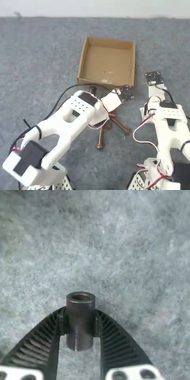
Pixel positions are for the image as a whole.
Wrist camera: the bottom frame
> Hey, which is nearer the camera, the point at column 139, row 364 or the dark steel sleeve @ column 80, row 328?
point at column 139, row 364
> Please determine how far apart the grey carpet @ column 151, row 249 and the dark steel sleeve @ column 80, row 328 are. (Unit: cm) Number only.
7.4
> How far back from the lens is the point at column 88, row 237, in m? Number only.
0.123
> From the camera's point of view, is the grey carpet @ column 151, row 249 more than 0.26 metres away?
No.
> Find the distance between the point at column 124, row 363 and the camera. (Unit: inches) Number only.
3.2
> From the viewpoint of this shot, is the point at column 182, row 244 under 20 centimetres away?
Yes.
